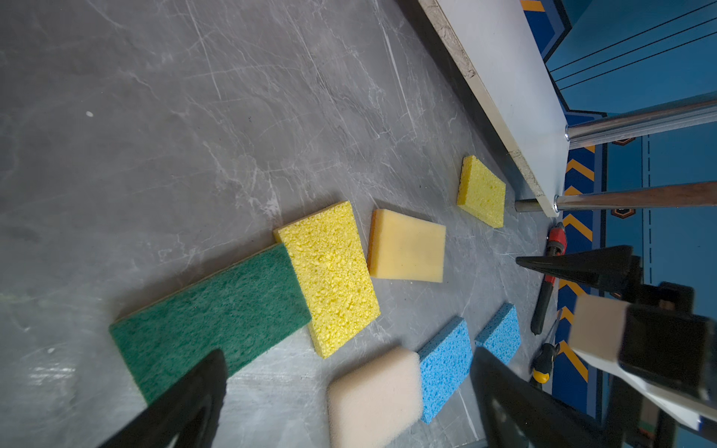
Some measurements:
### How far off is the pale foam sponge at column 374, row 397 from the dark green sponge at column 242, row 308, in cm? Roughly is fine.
16

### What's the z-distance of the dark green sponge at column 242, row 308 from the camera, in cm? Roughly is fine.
18

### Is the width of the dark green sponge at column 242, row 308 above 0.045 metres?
Yes

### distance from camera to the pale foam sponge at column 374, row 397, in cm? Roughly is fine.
25

